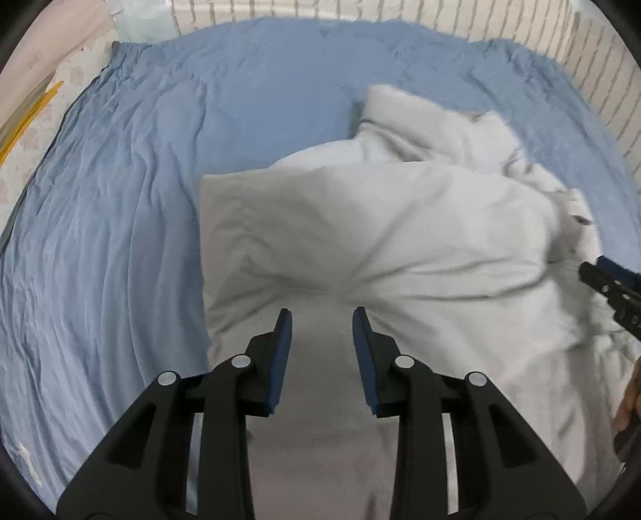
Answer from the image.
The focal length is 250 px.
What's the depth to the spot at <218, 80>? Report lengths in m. 0.369 m
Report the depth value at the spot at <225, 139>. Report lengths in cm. 29.2 cm
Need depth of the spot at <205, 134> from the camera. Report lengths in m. 0.298 m
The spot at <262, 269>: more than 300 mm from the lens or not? no
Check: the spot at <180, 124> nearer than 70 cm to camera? yes
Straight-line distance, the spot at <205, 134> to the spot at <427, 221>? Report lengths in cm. 32.0 cm
